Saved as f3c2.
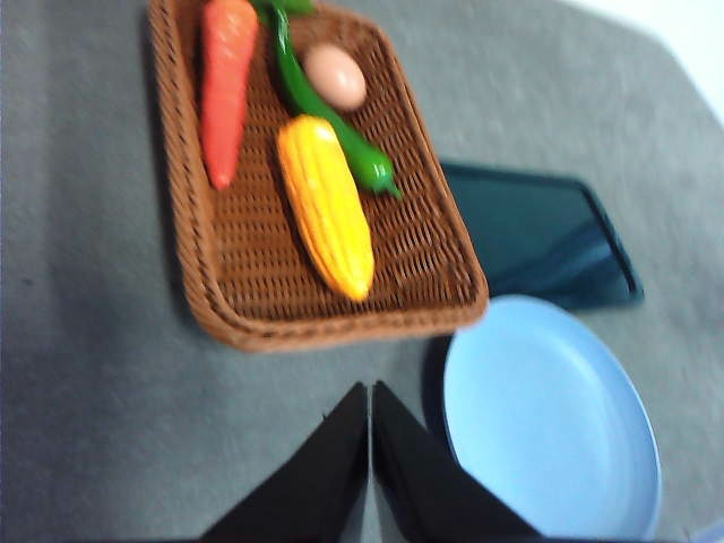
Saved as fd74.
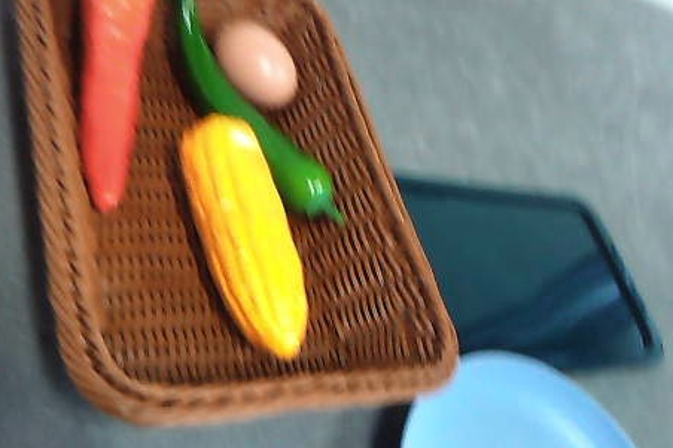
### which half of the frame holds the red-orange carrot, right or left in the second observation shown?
left

